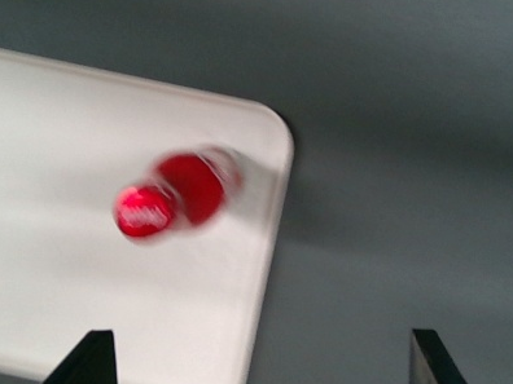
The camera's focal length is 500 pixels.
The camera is 418 mm above the table.
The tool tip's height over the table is 268 mm.
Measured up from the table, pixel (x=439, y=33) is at 0 mm.
